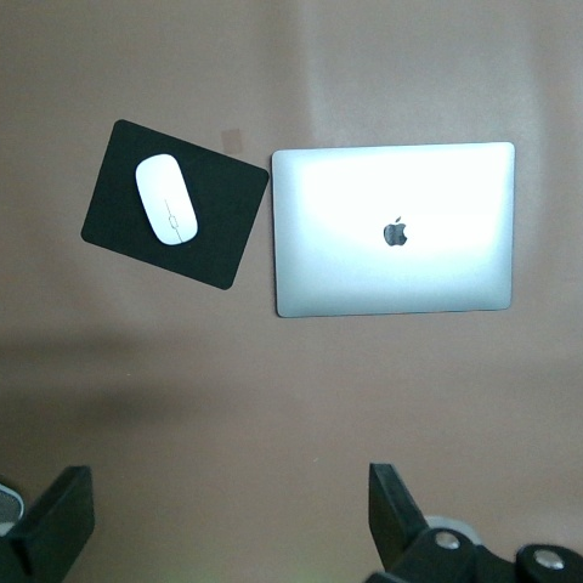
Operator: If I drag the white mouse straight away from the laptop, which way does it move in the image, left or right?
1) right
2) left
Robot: 2
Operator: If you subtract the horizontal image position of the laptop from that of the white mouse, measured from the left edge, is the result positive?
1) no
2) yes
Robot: 1
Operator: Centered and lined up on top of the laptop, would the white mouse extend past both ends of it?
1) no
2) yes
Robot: 1
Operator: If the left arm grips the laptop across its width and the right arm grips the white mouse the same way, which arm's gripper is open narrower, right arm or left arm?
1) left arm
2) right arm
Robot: 2
